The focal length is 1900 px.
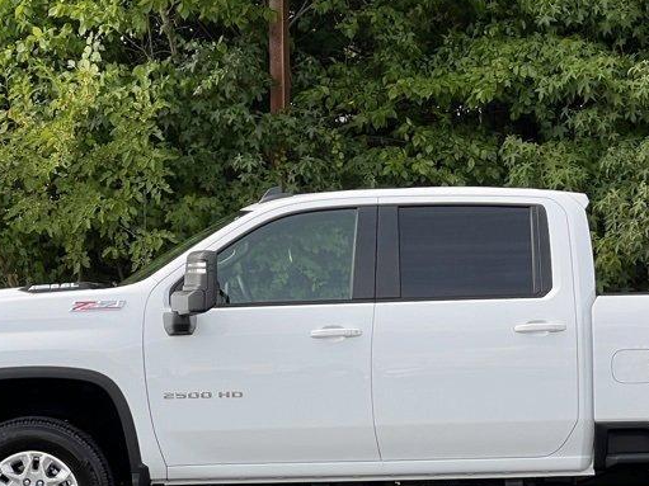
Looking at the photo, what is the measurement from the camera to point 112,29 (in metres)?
17.8

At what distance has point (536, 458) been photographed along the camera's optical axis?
1019cm

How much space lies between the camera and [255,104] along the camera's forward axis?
19.2 meters

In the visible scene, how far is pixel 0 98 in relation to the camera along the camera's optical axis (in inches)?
677

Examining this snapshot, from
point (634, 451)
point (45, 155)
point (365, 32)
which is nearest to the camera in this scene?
point (634, 451)

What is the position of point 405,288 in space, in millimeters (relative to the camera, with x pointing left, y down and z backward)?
(-443, 249, -10365)

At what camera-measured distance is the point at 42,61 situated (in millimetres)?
17869

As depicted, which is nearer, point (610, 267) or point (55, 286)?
point (55, 286)

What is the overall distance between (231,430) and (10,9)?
869cm

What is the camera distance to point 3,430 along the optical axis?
10.3 meters

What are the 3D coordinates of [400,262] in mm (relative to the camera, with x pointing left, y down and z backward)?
(-418, 104, -10435)

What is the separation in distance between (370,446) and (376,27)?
9.91 m

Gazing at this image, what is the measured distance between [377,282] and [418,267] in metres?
0.24

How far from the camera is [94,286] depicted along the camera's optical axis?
1055cm

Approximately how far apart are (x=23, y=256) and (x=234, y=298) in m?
7.53

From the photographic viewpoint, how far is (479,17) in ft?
64.5

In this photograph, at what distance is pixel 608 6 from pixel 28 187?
6201 millimetres

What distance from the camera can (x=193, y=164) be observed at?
1836 centimetres

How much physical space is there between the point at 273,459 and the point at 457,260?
4.88 feet

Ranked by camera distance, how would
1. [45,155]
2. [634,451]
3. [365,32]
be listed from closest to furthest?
[634,451]
[45,155]
[365,32]

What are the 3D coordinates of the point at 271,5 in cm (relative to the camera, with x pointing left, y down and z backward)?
(52, -234, -1893)

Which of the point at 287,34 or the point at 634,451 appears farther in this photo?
the point at 287,34

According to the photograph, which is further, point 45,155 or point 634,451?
point 45,155
